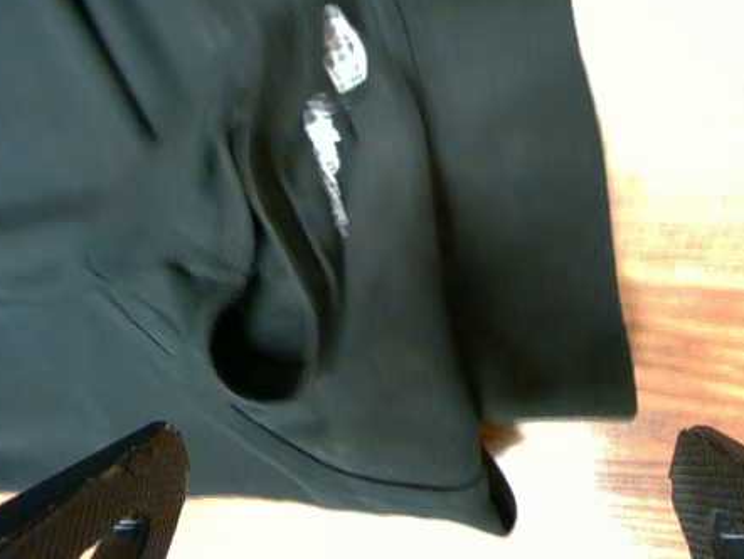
whats the distance to the grey garment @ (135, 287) from the gripper fingers
approx 18.6 cm
